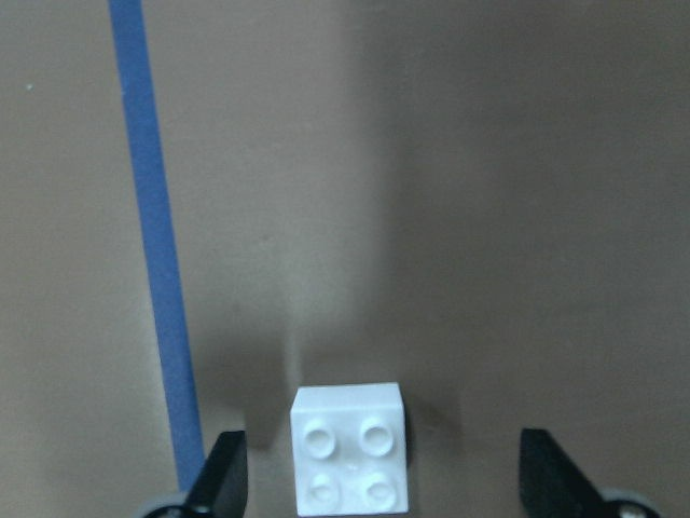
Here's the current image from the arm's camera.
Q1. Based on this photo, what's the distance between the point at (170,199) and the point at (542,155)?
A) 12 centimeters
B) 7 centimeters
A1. A) 12 centimeters

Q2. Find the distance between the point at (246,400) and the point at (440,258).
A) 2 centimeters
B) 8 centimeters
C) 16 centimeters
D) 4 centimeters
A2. B) 8 centimeters

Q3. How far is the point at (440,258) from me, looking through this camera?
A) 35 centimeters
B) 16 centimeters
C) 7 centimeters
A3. B) 16 centimeters

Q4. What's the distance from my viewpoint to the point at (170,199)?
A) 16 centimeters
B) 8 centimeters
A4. A) 16 centimeters

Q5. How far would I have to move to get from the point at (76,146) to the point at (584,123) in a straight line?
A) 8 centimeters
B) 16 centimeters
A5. B) 16 centimeters

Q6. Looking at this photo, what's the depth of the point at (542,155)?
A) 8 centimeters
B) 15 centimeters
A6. B) 15 centimeters

